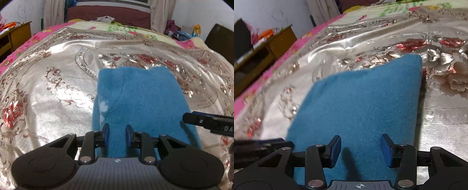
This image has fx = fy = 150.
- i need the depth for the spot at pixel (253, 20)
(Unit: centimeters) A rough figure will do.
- about 139 cm
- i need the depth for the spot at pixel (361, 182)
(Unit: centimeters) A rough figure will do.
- about 6 cm
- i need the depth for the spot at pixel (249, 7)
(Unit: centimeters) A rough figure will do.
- about 129 cm
